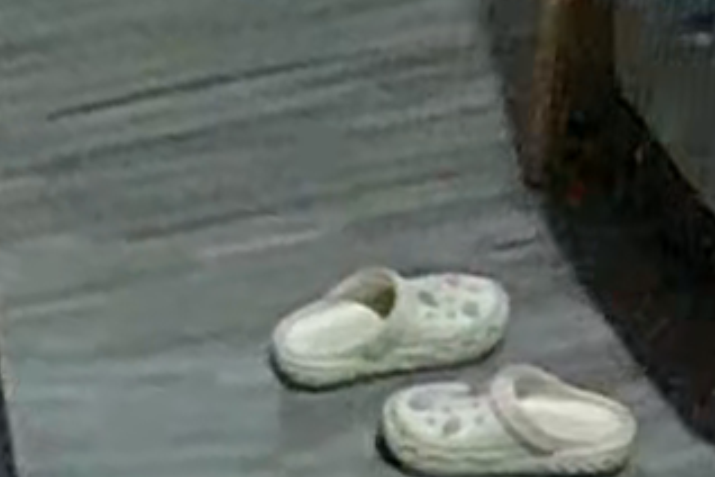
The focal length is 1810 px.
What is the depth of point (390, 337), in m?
1.903
